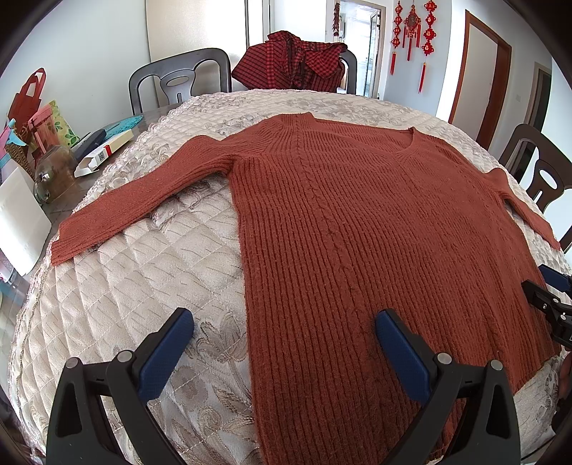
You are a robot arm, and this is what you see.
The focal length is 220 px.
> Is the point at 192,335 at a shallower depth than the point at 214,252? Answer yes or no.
Yes.
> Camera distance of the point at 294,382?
Roughly 0.083 metres.
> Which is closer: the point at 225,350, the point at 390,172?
The point at 225,350.
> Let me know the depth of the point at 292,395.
Roughly 0.079 metres.
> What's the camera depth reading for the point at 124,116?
Roughly 0.677 metres.
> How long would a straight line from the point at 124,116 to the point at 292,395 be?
Roughly 1.140 metres.
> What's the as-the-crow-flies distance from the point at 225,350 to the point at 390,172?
Roughly 0.205 metres.
